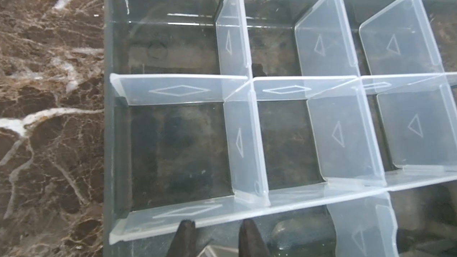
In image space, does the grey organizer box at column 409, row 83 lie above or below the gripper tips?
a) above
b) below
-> a)
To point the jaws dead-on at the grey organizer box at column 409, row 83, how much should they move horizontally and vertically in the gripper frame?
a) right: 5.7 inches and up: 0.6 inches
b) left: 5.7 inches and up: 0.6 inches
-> a)
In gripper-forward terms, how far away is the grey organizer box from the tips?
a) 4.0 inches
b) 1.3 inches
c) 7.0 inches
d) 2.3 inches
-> a)
